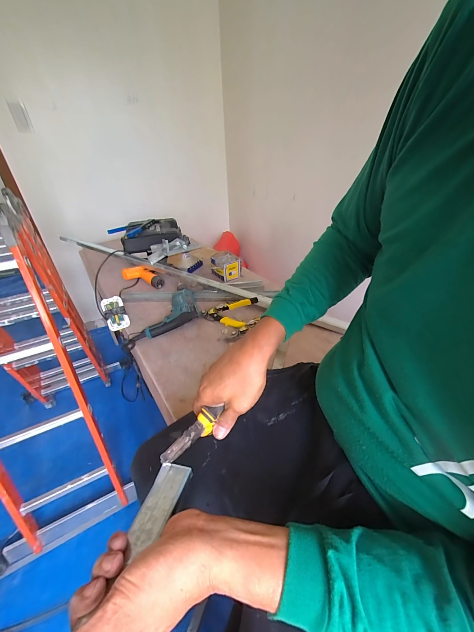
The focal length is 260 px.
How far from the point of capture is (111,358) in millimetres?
1618

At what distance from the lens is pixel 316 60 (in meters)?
0.91

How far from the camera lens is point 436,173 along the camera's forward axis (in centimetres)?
19.6

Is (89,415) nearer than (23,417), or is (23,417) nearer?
(89,415)

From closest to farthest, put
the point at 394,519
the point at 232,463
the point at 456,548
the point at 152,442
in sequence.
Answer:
1. the point at 456,548
2. the point at 394,519
3. the point at 232,463
4. the point at 152,442

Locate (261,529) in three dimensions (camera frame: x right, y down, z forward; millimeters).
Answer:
(24, 207, 251)

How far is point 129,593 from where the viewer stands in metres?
0.20

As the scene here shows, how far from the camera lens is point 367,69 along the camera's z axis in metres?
1.08

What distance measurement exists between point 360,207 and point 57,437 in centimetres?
150.2

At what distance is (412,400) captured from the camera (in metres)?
0.24

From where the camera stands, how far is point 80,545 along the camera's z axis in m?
0.94

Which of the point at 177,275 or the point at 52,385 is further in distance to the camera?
the point at 52,385

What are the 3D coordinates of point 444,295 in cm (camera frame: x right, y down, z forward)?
(16.4, -1.6, 20.4)

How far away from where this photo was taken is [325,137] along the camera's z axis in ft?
4.10

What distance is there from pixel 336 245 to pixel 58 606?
131.9 centimetres

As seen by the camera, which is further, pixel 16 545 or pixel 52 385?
pixel 52 385

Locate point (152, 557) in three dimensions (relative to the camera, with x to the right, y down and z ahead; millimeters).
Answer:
(-70, 198, 212)

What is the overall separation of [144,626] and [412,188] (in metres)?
0.41

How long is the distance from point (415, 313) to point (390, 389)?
8.0 cm

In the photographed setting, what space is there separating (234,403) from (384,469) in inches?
6.95

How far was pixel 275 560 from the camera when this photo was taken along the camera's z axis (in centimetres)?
22.6

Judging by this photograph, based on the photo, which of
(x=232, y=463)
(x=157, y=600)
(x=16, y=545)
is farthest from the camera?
(x=16, y=545)

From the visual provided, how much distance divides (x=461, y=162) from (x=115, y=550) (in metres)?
0.42
